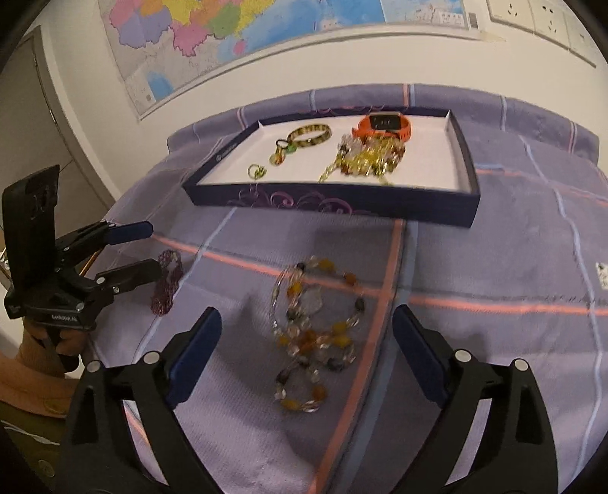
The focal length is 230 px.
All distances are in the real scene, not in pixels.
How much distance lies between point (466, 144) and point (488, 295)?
0.450 ft

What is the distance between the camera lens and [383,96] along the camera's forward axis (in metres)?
0.310

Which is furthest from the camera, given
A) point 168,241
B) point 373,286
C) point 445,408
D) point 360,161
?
point 168,241

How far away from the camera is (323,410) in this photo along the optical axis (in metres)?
0.095

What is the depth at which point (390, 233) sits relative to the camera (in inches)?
6.30

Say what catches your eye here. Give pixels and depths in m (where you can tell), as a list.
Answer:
- maroon beaded necklace [165, 283]
- dark purple tray [342, 207]: 0.179 m

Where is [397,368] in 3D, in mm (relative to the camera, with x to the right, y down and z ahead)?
(46, 62, 100)

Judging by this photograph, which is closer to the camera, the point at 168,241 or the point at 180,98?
the point at 168,241

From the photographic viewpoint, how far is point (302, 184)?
17.7 cm

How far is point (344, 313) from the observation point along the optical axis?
0.131 m

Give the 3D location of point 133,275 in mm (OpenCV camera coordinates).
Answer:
(-124, 22, 132)

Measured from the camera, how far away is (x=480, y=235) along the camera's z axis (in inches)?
5.27

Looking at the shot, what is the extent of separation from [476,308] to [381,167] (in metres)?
0.147

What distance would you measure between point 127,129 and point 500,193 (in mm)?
1087

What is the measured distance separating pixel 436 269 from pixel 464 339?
0.049 meters

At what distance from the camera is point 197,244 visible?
0.700ft

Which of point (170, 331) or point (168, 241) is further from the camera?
point (168, 241)

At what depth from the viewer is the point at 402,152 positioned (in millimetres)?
200
